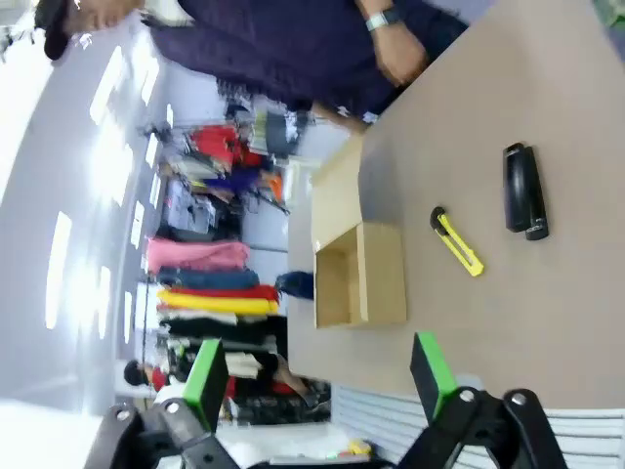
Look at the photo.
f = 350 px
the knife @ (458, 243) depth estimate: 512 mm
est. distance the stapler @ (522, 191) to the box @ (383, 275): 311 mm
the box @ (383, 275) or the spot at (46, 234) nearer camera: the box @ (383, 275)
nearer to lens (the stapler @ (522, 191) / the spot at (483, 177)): the stapler @ (522, 191)
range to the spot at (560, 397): 307 mm
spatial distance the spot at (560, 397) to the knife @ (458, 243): 275 mm
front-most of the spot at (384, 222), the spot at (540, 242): the spot at (540, 242)
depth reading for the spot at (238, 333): 2095 mm
